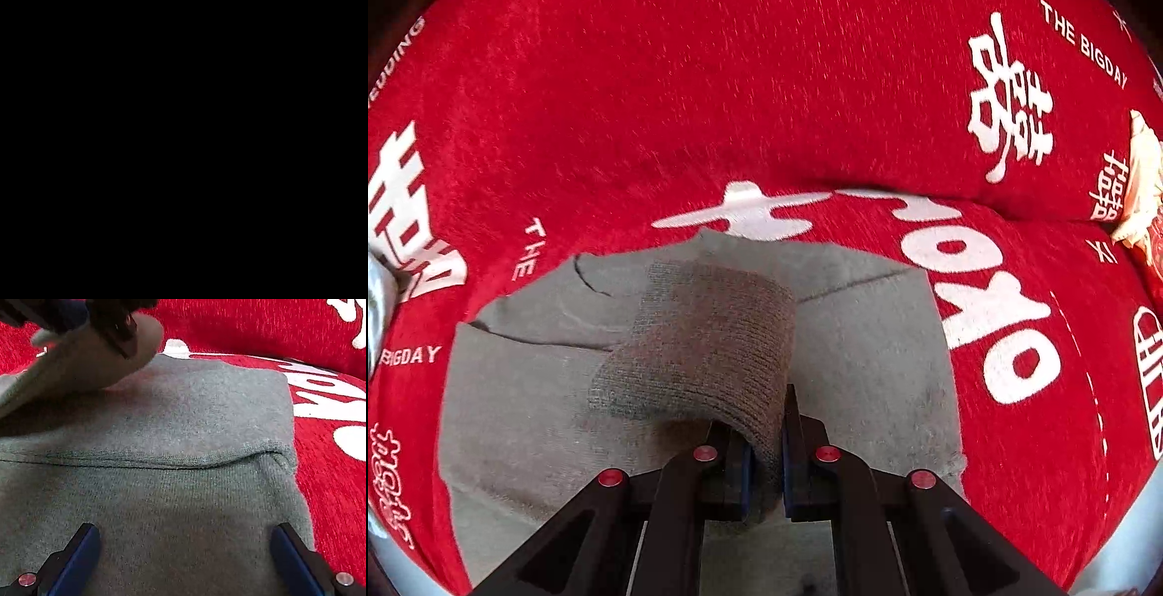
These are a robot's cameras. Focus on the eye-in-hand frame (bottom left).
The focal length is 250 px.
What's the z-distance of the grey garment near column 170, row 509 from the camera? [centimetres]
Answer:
13.0 cm
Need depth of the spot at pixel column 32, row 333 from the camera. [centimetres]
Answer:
37.4 cm
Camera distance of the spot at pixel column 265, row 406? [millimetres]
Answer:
196 mm
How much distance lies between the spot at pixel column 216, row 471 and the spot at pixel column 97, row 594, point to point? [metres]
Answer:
0.093 m
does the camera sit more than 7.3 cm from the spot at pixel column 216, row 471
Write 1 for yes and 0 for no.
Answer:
1
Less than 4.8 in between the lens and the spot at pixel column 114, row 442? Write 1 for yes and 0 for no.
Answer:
0
